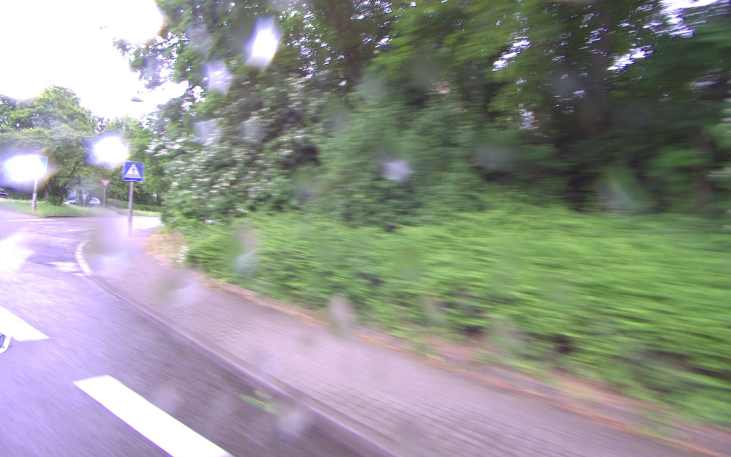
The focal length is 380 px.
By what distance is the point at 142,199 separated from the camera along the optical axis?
214 feet

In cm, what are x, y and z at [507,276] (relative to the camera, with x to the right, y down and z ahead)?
(157, 41, 419)

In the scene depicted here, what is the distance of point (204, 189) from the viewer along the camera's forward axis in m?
9.49

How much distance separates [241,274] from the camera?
7310mm

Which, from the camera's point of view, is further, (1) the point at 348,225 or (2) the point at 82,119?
(2) the point at 82,119

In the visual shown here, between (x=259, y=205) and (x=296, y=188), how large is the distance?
4.53ft

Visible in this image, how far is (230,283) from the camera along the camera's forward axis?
748 centimetres

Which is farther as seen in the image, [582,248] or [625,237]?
[625,237]

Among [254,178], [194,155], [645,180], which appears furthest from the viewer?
[194,155]

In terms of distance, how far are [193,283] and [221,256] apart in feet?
2.51

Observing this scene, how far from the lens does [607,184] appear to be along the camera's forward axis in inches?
287

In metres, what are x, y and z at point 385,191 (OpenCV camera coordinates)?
(0.31, -0.76, 6.27)

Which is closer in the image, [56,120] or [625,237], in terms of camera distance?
[625,237]

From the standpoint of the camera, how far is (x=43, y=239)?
41.2 feet

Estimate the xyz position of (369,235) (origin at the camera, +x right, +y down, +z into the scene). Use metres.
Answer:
(0.03, -0.05, 5.51)

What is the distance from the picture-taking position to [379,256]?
16.8 feet

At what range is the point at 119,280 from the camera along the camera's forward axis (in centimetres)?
751

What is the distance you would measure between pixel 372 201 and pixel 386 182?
1.29ft

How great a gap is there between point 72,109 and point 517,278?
5580 cm

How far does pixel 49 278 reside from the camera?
7162mm

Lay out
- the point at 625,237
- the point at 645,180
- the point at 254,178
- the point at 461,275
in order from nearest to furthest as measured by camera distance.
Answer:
the point at 461,275, the point at 625,237, the point at 645,180, the point at 254,178

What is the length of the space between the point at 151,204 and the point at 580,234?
76.3 m

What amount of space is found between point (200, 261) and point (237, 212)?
136cm
